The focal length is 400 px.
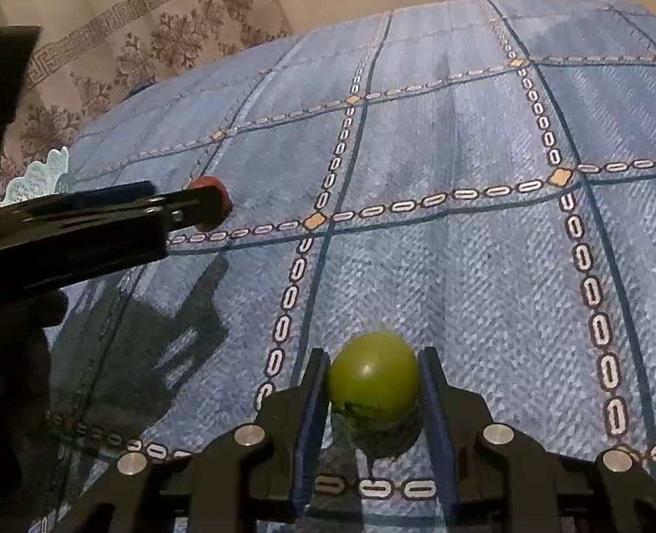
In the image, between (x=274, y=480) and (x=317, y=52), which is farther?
(x=317, y=52)

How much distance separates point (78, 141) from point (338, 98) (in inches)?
18.60

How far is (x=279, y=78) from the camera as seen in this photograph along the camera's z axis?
0.375 m

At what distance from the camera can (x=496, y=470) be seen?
65mm

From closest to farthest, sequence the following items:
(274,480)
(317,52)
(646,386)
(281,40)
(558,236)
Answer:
1. (274,480)
2. (646,386)
3. (558,236)
4. (317,52)
5. (281,40)

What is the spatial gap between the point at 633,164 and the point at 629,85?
9.2cm

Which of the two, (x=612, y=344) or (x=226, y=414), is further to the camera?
(x=226, y=414)

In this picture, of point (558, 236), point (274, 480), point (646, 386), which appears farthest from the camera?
point (558, 236)

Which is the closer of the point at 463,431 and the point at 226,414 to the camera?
the point at 463,431

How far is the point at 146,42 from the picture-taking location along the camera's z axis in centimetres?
66.0

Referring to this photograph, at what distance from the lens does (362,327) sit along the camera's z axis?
157 mm

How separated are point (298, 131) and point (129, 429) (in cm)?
22.8

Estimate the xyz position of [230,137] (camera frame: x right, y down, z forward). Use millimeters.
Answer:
(-85, -109, 319)

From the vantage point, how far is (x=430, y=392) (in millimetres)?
93

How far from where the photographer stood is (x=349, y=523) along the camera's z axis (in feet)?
0.359

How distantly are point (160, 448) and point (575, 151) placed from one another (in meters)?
0.244

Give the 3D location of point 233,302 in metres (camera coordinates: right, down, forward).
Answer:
(-0.047, 0.018, 0.192)

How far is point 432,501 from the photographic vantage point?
0.104 metres

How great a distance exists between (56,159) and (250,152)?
243mm

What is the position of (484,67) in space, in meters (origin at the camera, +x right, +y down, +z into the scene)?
(0.113, -0.149, 0.251)

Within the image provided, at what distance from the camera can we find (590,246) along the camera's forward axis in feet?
0.436

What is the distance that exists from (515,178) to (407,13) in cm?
38.2

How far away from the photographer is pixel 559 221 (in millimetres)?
148
